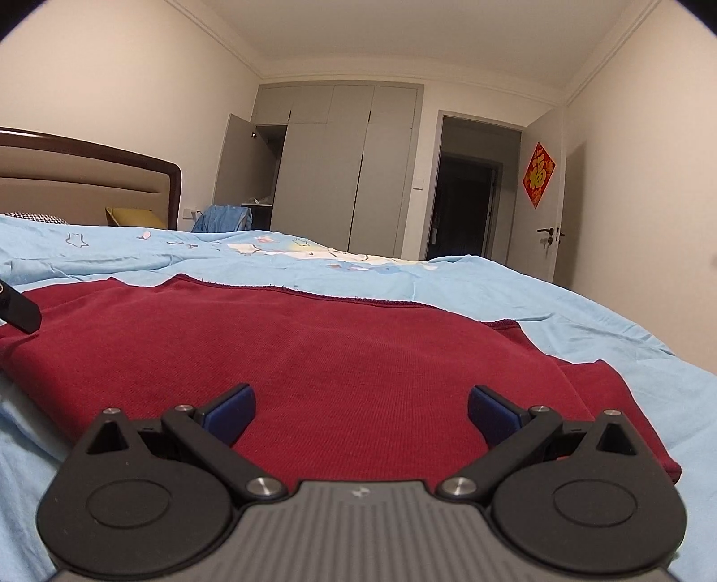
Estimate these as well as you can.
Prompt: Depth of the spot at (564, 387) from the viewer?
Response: About 0.2 metres.

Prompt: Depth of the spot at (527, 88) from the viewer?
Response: About 2.5 metres.

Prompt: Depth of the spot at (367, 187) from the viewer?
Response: About 3.0 metres.

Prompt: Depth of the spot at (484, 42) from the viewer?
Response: About 2.0 metres.

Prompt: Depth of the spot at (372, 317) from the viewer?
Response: About 0.3 metres.

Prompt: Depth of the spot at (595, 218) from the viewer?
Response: About 2.0 metres.

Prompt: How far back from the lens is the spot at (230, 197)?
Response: Somewhere near 3.1 metres.

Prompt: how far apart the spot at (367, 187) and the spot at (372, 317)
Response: 2.9 metres or so.

